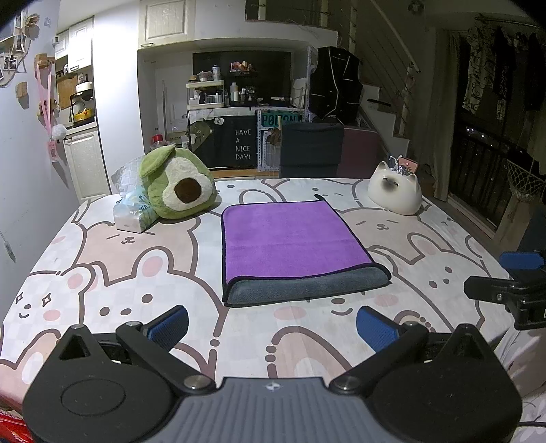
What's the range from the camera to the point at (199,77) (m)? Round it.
1.79

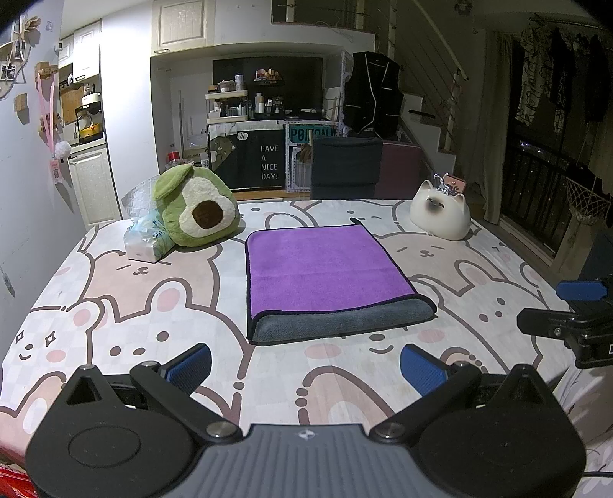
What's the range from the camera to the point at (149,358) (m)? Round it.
0.35

